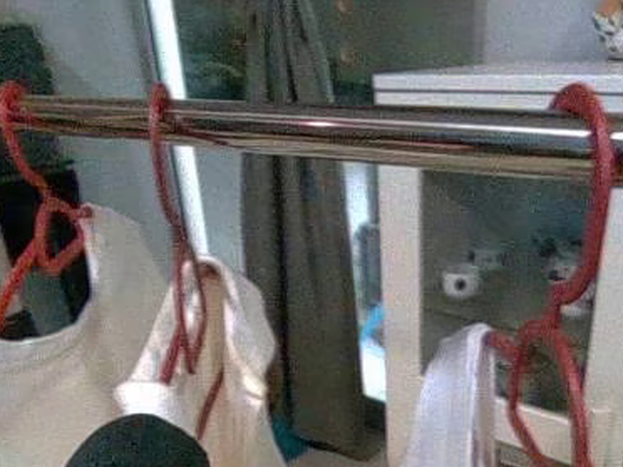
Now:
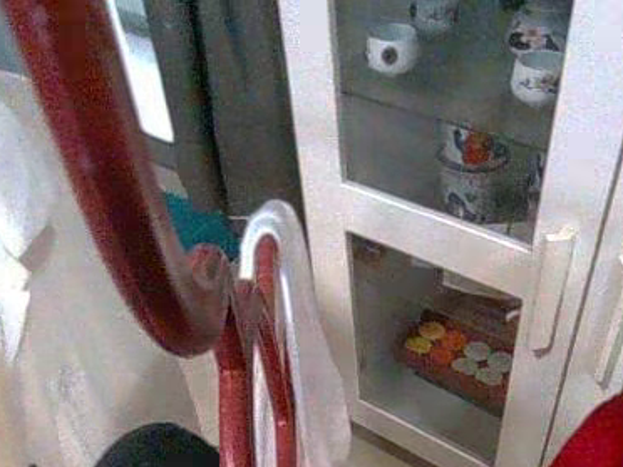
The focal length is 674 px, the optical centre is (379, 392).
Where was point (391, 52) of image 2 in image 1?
[461, 282]
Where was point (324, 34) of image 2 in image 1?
[412, 269]
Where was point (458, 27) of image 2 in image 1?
[506, 267]
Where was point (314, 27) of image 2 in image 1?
[405, 264]
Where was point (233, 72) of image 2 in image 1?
[318, 303]
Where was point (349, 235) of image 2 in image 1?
hidden
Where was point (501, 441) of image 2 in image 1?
out of view
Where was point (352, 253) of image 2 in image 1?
hidden
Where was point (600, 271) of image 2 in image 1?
out of view
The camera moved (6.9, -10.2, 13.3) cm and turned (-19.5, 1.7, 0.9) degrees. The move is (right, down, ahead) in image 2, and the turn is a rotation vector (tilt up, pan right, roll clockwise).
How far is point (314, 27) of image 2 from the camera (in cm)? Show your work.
Same point in image 1: (405, 264)
Lens distortion: small
With the camera's turn undone = (405, 264) rotated by (19.5, -1.7, -0.9) degrees = (383, -1)
Parallax in x = 383 − 314 = 69 px
Pixels from centre = 383 − 379 = 4 px
Depth = (focal length × move right − pixels from centre × move ahead) / parallax = (674 × 6.9 − 4 × 13.3) / 69 = (4650.6 − 53.2) / 69 = 4597.4 / 69 = 66.6 cm
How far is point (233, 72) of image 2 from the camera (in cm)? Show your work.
Same point in image 1: (318, 303)
Lens distortion: small
With the camera's turn undone = (318, 303) rotated by (19.5, -1.7, -0.9) degrees = (286, 49)
Parallax in x = 286 − 233 = 53 px
Pixels from centre = 286 − 379 = -93 px
Depth = (focal length × move right − pixels from centre × move ahead) / parallax = (674 × 6.9 − (-93) × 13.3) / 53 = (4650.6 − (-1236.9)) / 53 = 5887.5 / 53 = 111.1 cm
